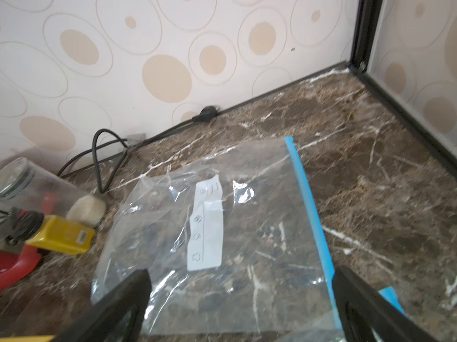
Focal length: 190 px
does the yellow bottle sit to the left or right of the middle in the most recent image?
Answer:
left
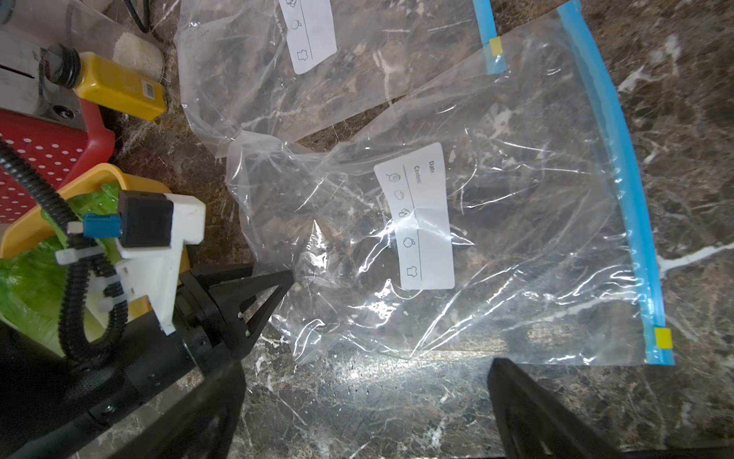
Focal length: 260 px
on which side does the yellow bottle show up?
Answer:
left
